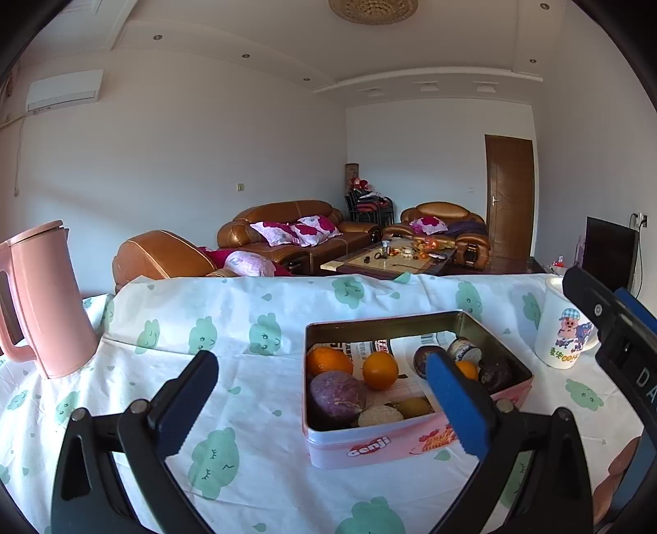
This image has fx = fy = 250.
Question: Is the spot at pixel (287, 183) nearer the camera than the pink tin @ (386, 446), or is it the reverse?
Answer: The pink tin @ (386, 446) sits closer.

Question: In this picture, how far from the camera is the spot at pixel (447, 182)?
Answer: Maybe 361.3 cm.

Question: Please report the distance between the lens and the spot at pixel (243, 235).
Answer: Roughly 244.4 cm.

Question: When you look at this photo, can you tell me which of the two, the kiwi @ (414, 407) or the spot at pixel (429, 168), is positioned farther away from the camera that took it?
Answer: The spot at pixel (429, 168), it's more distant.

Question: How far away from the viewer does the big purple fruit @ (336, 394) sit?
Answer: Close to 16.8 cm.

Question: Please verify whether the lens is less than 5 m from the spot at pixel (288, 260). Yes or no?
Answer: Yes

